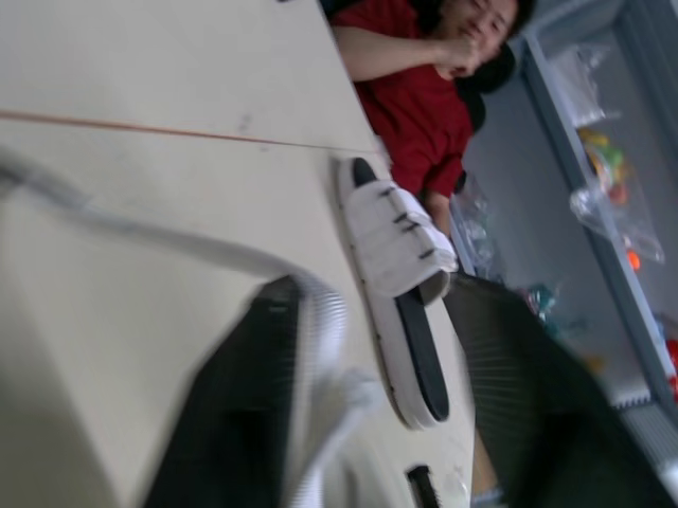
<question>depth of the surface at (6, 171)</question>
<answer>13.8 centimeters</answer>
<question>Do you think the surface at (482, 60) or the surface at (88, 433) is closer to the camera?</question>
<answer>The surface at (88, 433)</answer>
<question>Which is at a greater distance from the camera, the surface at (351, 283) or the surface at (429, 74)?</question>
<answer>The surface at (429, 74)</answer>
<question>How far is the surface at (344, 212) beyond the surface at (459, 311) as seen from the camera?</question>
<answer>30.9 centimeters</answer>
